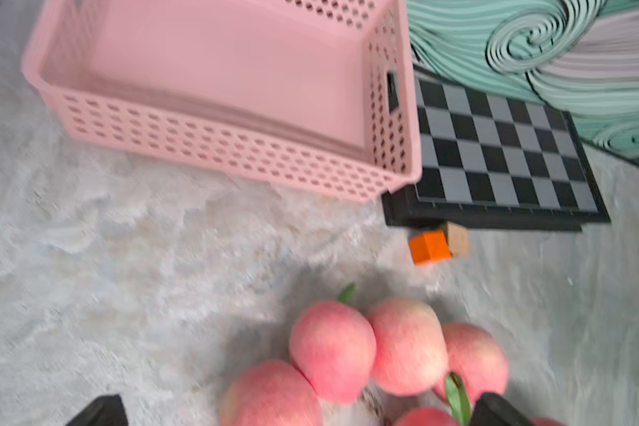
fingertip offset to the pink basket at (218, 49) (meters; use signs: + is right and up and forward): (-0.087, +0.057, +0.381)
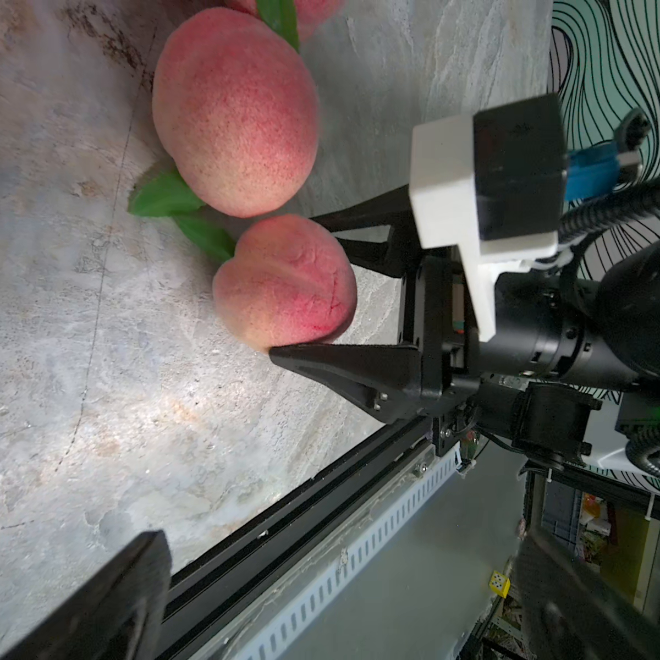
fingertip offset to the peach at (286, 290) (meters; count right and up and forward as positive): (-0.027, +0.023, +0.115)
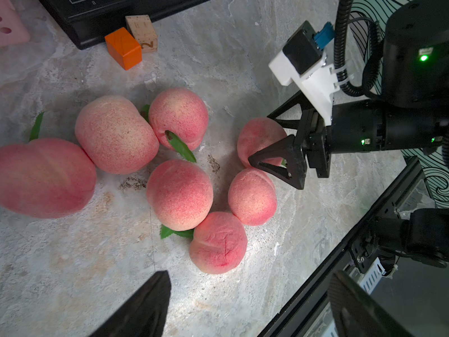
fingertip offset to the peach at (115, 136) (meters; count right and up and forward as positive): (-0.136, +0.031, +0.127)
